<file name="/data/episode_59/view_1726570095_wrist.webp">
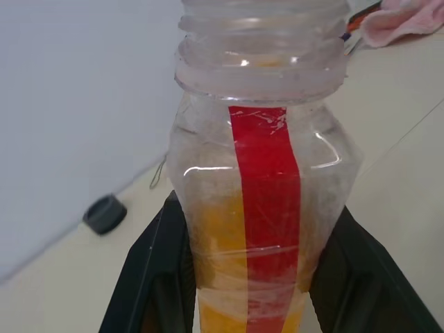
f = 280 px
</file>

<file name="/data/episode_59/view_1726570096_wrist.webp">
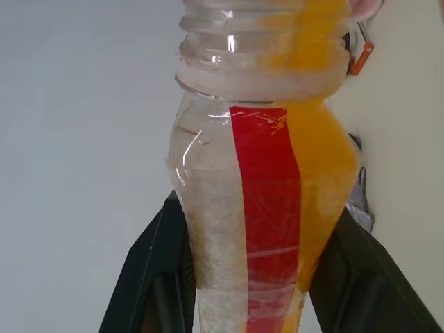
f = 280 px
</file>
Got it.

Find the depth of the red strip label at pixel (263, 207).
59 millimeters
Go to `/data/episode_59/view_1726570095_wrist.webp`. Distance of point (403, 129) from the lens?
304 millimeters
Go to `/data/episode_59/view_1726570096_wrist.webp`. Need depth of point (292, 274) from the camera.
68 millimeters
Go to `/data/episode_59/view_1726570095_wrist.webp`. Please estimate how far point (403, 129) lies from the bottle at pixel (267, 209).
317 millimeters
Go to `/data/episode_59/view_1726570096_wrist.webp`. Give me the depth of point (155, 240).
65 millimeters
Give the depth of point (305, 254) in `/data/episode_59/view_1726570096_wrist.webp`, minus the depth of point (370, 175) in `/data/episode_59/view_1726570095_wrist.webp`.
-209 millimeters
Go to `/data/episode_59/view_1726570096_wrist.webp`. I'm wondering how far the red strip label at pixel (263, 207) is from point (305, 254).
18 millimeters
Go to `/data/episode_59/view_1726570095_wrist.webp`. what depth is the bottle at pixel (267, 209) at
59 millimeters
